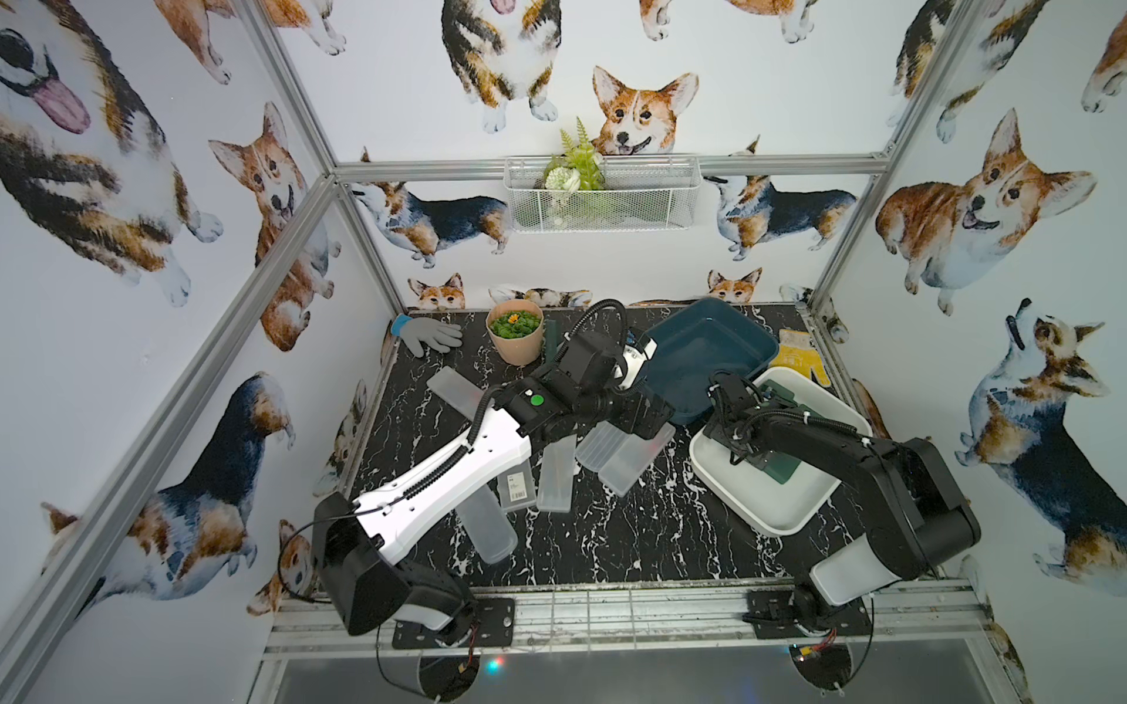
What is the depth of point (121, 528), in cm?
47.6
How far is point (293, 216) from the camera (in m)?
0.822
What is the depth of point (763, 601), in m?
0.770
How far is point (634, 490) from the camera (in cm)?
90.1
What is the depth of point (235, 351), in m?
0.640
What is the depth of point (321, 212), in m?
0.885
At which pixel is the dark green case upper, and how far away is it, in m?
(553, 319), 1.221 m
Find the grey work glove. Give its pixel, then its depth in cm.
(418, 332), 118.6 cm
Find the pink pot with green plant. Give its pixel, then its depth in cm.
(516, 327), 103.3 cm
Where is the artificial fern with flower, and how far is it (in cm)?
(572, 180), 83.2 cm
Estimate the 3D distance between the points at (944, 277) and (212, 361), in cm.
123.5
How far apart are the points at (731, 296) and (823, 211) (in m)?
0.317
